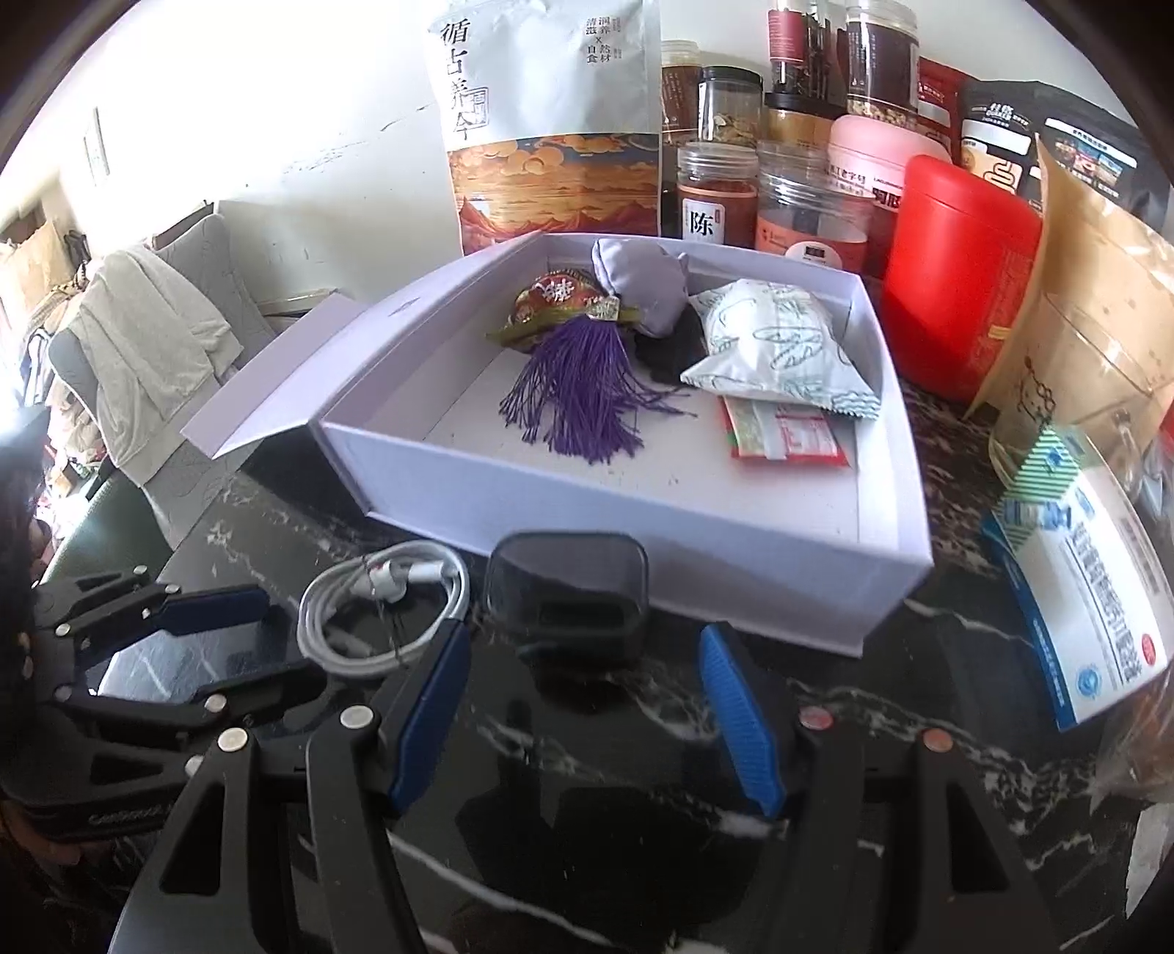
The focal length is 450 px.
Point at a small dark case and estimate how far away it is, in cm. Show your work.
Pixel: (565, 595)
Opposite edges: (484, 586), (648, 600)
Apparent span = √((648 - 484)² + (600 - 586)²) = 165 px
True span ≈ 4.6 cm
Distance = focal length × true span / apparent span = 450 × 4.6 / 165 = 12.5 cm
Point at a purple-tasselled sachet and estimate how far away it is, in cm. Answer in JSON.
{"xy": [587, 388], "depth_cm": 21.0}
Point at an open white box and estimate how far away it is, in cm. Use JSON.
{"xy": [660, 535], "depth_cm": 12.8}
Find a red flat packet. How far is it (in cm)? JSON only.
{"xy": [785, 436], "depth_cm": 19.3}
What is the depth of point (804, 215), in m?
0.217
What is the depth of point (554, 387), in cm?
21.7
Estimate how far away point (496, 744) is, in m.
0.135
